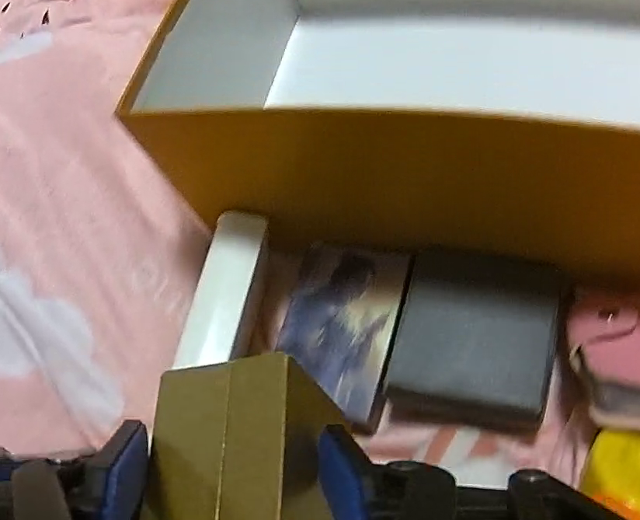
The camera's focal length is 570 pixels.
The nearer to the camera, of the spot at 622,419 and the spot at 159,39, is the spot at 622,419.
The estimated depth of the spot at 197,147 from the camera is 25.5 cm.
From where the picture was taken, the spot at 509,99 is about 34.0 cm away.
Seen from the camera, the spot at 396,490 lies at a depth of 9.8 cm.
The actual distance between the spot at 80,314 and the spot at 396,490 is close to 23.8 cm.
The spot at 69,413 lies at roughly 27.0 cm from the camera.
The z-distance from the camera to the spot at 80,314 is 28.9 cm.
